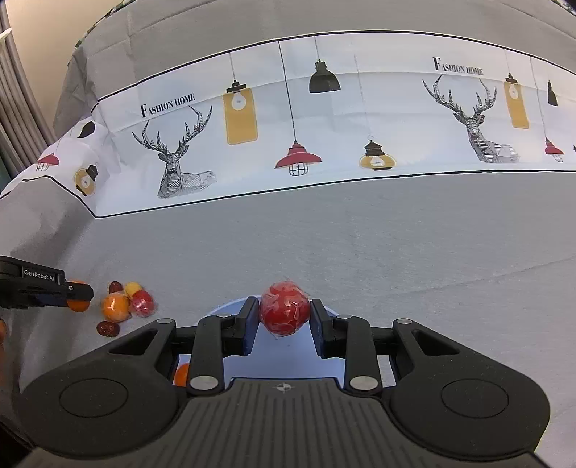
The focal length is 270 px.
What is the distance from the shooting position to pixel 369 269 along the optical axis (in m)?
0.299

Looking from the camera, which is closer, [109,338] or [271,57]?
[109,338]

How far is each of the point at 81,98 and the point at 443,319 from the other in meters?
0.930

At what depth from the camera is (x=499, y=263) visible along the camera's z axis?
10.32 inches

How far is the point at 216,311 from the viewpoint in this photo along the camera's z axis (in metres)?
0.259

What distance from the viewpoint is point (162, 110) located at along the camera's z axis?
1.611ft

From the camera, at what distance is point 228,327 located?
0.102m

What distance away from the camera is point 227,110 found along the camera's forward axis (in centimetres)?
48.4

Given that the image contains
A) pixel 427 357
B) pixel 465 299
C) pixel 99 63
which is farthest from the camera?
pixel 99 63

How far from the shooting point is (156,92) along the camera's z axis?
47.1cm

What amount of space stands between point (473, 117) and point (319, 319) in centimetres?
55.1

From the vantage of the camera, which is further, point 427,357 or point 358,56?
point 358,56

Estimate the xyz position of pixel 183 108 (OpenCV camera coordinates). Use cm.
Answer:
(-21.4, -26.0, 49.2)

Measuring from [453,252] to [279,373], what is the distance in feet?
0.811

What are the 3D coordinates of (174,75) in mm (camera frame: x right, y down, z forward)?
(-231, -329, 456)

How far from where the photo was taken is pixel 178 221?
1.386 ft

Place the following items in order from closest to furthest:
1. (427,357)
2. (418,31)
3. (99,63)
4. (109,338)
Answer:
1. (427,357)
2. (109,338)
3. (418,31)
4. (99,63)

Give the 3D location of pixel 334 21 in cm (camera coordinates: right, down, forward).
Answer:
(8.8, -40.5, 39.5)

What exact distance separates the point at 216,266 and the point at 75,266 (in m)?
0.299

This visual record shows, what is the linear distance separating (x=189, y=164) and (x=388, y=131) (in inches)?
15.13

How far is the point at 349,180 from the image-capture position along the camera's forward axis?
0.417 metres

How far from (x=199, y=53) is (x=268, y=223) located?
0.382 metres
